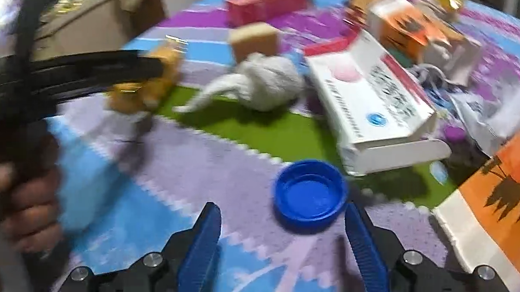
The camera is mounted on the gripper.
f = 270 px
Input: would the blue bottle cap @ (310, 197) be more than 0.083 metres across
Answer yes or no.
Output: No
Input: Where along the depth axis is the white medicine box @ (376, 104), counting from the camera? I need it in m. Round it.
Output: Approximately 0.16 metres
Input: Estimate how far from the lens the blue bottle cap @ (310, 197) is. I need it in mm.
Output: Approximately 154 millimetres
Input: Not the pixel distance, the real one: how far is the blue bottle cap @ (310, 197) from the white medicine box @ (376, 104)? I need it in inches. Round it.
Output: Approximately 3 inches
